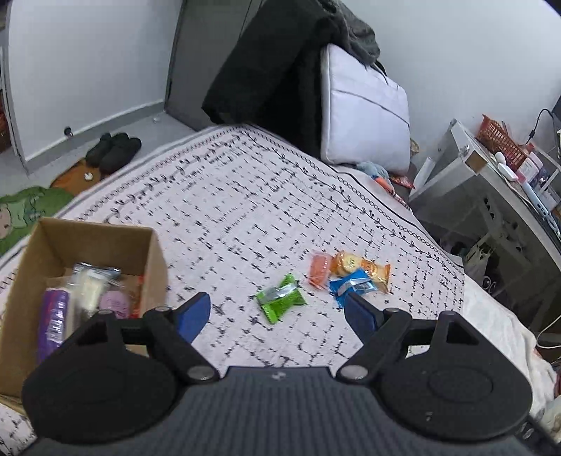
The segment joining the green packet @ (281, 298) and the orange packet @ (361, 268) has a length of 13.7cm.
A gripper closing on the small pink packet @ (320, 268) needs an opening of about 3.1cm.
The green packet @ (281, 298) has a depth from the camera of 31.0cm.
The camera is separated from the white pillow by 52.9cm.
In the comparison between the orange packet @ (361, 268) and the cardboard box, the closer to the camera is the cardboard box.
